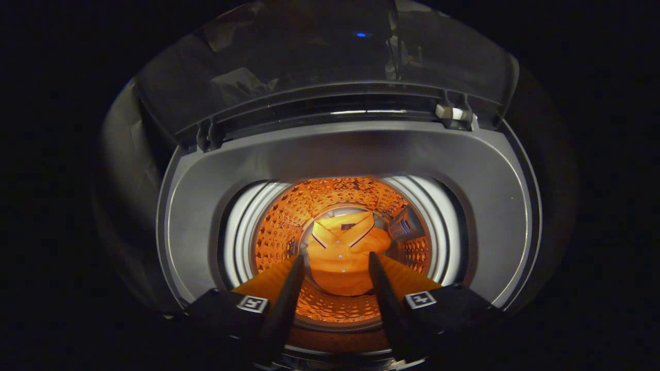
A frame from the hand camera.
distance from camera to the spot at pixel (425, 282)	7 centimeters
